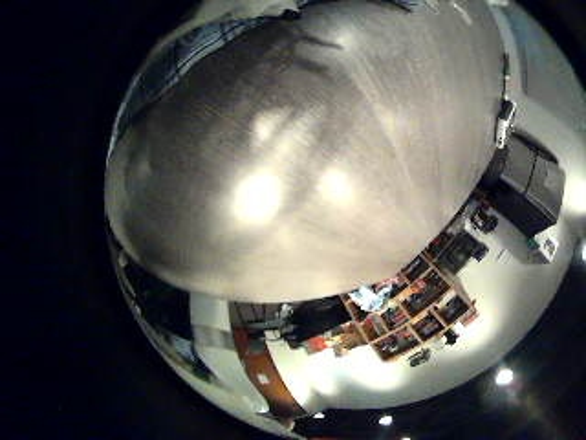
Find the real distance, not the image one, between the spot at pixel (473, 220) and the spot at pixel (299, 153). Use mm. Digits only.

2105

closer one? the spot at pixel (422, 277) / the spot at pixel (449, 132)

spot at pixel (449, 132)

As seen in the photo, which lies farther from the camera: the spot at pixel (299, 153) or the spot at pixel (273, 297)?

spot at pixel (273, 297)

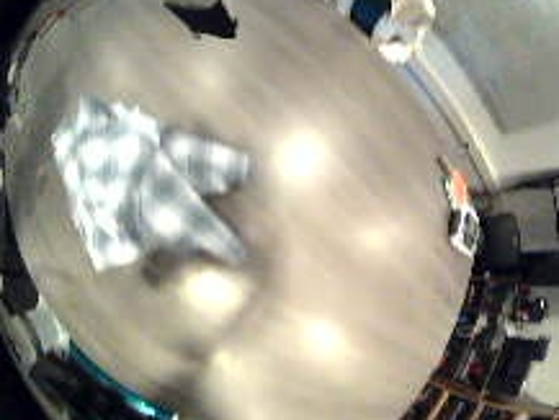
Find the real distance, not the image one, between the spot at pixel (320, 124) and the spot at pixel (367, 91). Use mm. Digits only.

228

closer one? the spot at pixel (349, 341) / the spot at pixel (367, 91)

spot at pixel (349, 341)

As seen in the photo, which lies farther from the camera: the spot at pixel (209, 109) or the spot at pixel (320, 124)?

spot at pixel (320, 124)

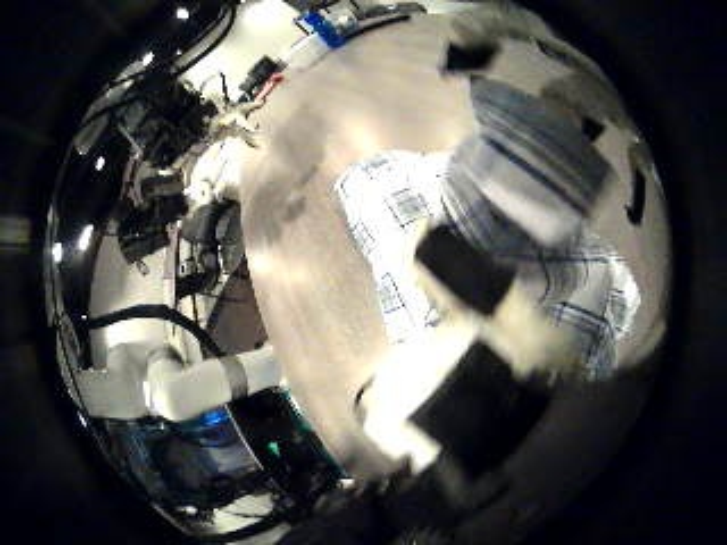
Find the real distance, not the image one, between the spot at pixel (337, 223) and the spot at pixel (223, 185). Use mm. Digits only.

1464

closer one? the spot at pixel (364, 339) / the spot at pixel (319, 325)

spot at pixel (364, 339)

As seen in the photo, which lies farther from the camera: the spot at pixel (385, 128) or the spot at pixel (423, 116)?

spot at pixel (385, 128)

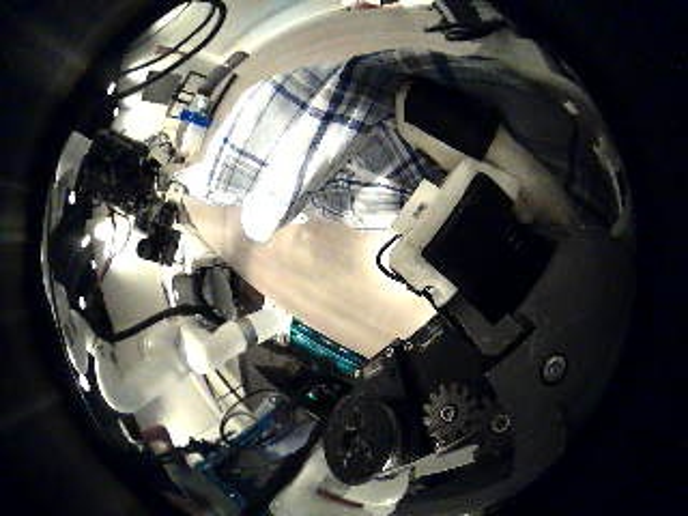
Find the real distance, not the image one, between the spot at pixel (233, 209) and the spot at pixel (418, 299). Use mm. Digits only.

572

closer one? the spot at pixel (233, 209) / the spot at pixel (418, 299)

spot at pixel (418, 299)

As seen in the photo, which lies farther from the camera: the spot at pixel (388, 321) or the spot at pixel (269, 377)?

spot at pixel (269, 377)

